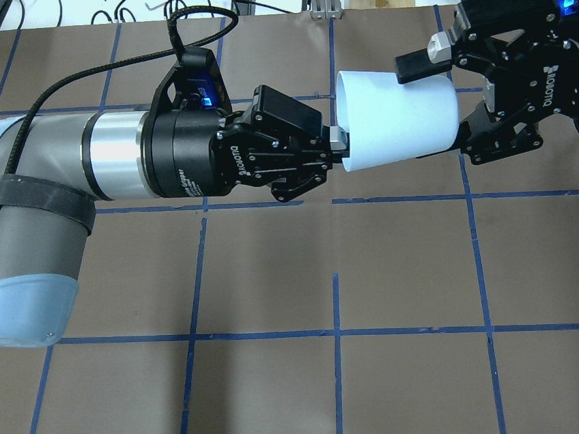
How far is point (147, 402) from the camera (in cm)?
75.6
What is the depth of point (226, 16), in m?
1.106
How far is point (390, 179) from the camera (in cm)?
89.9
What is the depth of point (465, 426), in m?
0.717
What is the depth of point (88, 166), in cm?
38.0
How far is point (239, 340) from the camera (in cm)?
78.7
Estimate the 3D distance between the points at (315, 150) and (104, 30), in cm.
93.6
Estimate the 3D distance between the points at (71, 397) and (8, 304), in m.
0.526
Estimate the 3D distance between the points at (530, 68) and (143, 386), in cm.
72.5
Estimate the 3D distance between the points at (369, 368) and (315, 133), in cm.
50.1
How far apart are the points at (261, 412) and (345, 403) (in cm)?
13.2
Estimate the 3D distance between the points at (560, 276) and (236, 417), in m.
0.579
